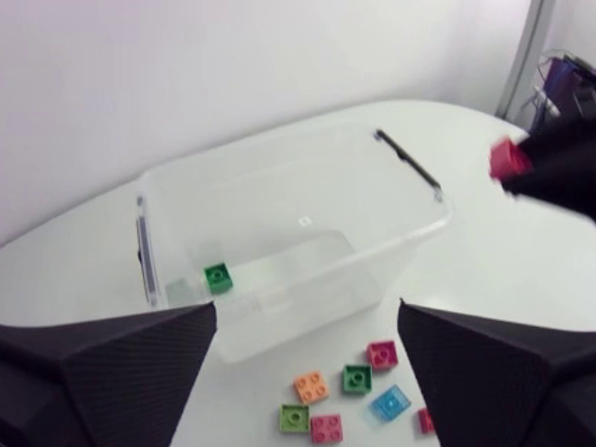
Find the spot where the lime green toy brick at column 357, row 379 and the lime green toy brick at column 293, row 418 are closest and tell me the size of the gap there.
4 cm.

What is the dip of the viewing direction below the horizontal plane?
49 deg.

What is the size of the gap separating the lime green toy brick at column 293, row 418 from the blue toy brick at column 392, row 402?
7 cm.

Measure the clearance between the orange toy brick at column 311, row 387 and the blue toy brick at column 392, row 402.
5 cm.

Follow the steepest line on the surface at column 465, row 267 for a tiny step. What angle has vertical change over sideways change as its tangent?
0 deg.

